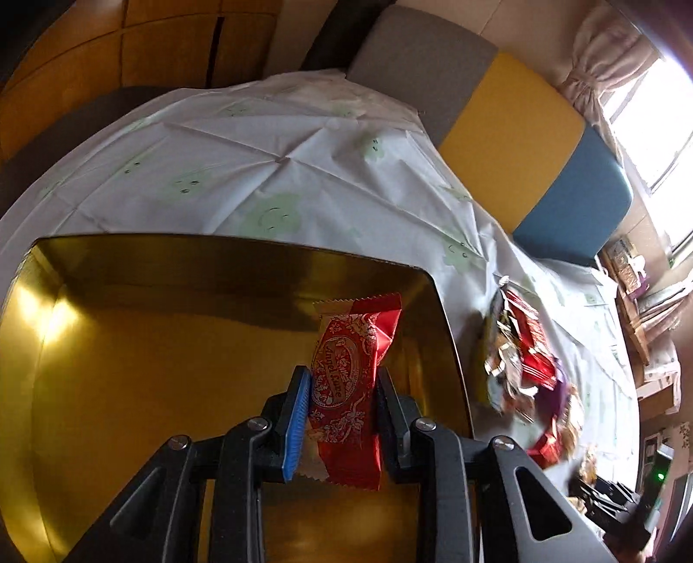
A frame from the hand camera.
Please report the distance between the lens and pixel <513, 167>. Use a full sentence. From the lens, pixel <513, 167> is about 61.6 cm away.
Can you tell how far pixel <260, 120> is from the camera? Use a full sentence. The estimated depth of pixel <260, 120> from the camera is 26.9 cm.
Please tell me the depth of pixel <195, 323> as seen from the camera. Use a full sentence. The z-distance from the camera to pixel <195, 323> is 14.5 cm.
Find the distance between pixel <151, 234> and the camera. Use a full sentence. Relative to the camera, pixel <151, 234> sits at a depth of 11.1 cm.
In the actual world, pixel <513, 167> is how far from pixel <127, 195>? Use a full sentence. Going straight from pixel <513, 167> to pixel <127, 195> covers 91.5 cm.
